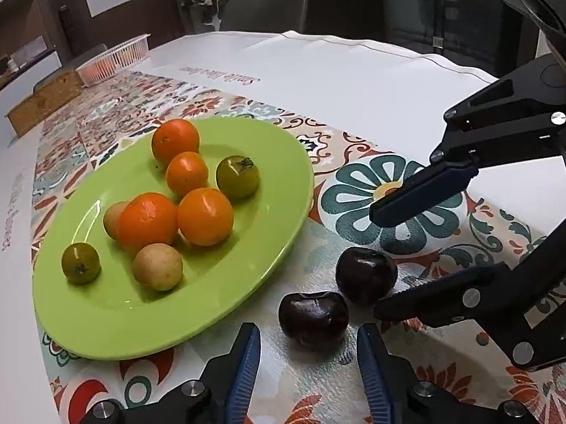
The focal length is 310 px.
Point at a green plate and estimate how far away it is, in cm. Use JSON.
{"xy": [112, 318], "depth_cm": 13.9}
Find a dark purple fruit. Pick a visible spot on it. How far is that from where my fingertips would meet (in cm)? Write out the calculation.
Where the fingertips would meet: at (307, 333), depth ≈ 13.1 cm
Dark purple fruit: at (366, 272), depth ≈ 13.5 cm
Ahead = object depth − fingertip depth = 13.5 − 13.1 = 0.4 cm
Right of the fingertips ≈ 2.6 cm
Down from the fingertips ≈ -2.6 cm
Straight-line distance = √(ahead² + right² + down²) = √(0.4² + 2.6² + (-2.6)²) = 3.7 cm
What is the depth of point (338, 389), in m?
0.123
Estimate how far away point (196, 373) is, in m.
0.133
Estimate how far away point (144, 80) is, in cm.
50.8
